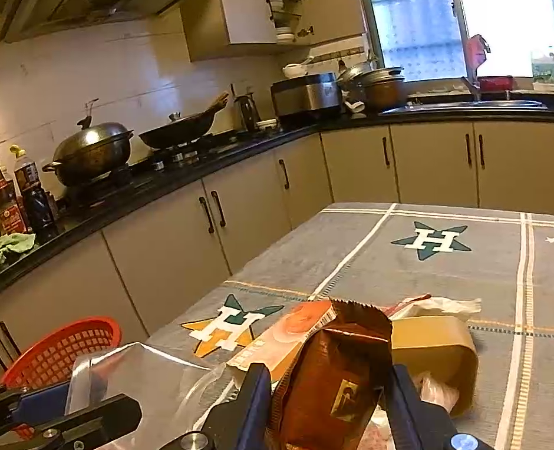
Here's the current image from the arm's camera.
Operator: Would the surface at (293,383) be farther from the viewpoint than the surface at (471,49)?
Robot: no
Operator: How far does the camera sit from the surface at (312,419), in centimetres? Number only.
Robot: 9.7
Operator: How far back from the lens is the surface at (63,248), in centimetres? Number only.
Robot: 80.6
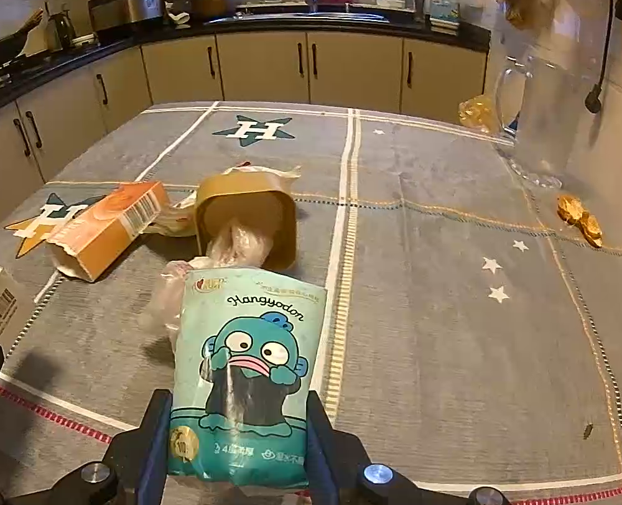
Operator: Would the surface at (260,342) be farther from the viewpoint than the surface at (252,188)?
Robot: no
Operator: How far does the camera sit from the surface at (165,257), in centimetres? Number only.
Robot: 26.8
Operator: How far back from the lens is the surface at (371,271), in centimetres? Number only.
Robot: 26.6
